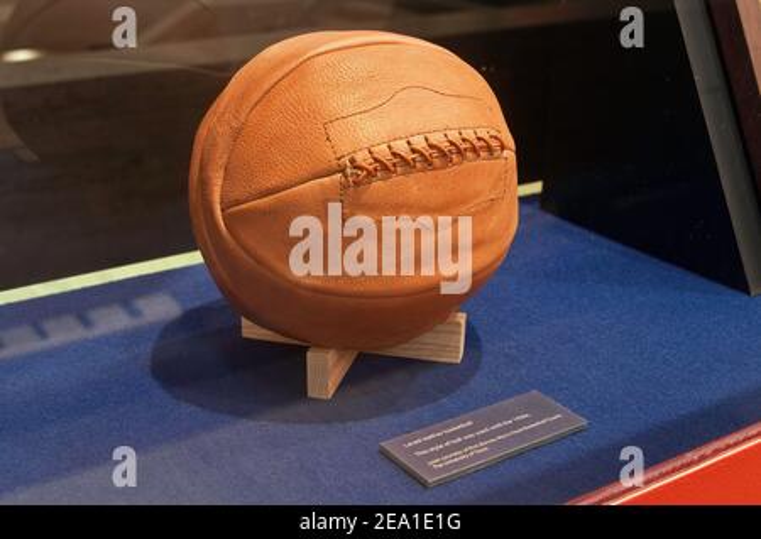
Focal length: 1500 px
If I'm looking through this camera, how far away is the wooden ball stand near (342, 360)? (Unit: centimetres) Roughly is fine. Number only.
115

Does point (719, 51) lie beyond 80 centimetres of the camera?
Yes.

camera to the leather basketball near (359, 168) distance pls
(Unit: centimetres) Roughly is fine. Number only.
105

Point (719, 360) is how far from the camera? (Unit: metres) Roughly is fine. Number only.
1.19

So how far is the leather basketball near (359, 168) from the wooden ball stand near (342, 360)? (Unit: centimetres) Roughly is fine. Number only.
17

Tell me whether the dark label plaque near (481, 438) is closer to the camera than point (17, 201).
Yes.

